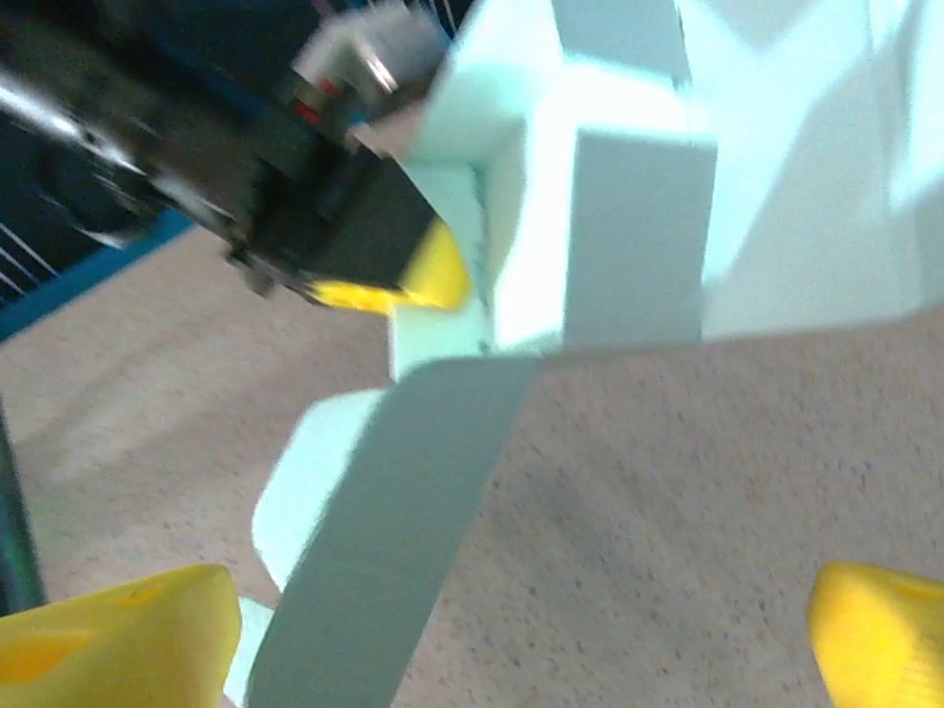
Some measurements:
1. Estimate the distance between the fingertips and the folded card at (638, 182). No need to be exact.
Estimated at 9 cm.
